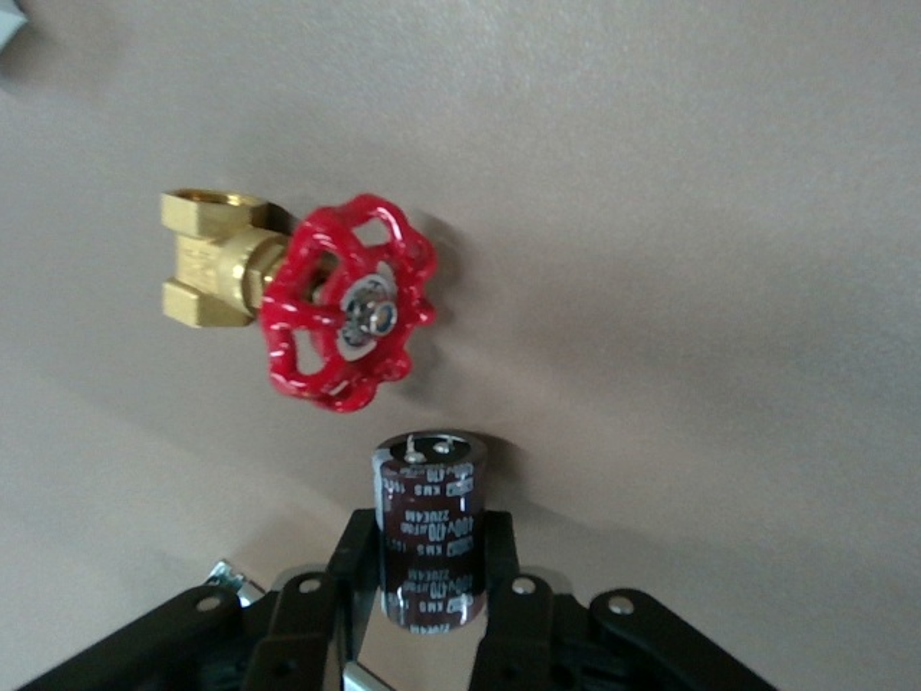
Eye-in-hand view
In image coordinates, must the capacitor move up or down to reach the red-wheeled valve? up
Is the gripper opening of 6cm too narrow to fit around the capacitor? No
